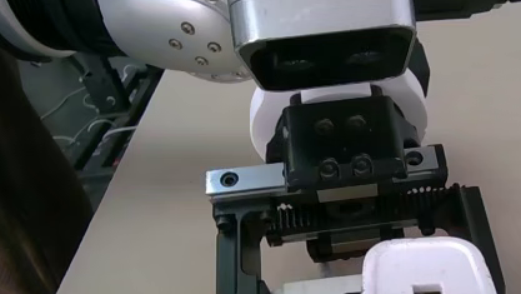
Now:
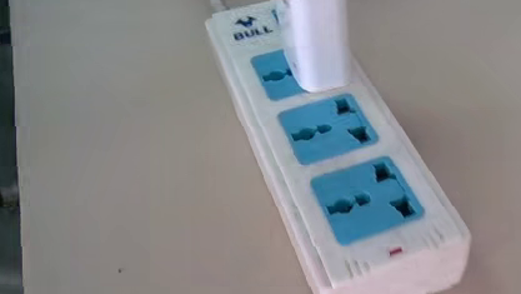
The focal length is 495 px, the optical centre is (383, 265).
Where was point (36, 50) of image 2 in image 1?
[101, 257]
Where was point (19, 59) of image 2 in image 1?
[75, 268]
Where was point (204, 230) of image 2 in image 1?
out of view
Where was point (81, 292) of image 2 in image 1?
out of view
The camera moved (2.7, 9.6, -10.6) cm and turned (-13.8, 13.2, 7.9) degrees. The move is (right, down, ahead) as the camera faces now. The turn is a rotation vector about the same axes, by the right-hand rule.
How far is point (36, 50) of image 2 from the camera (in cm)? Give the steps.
In image 1: (101, 257)
Lens distortion: too large to triangulate
Depth by eye: about 29.1 cm
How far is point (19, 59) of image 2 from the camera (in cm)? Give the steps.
In image 1: (75, 268)
Lens distortion: too large to triangulate
Depth by eye: about 28.5 cm
